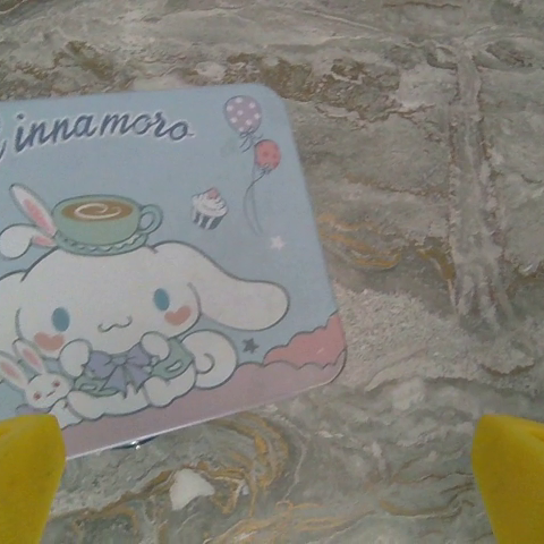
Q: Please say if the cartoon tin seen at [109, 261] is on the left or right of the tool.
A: left
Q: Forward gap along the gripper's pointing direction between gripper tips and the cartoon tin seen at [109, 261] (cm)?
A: 7.8
